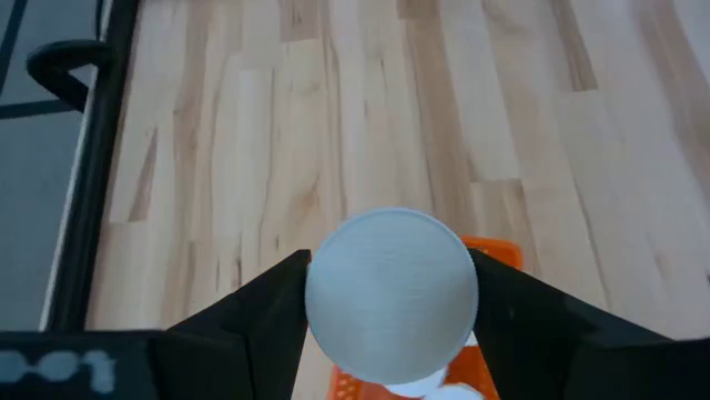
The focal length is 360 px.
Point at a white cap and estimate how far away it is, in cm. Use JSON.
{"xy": [393, 282], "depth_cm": 9.1}
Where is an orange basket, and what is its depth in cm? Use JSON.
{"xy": [467, 372], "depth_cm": 23.1}
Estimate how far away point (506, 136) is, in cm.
32.7
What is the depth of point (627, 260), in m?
0.282
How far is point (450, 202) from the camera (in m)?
0.315
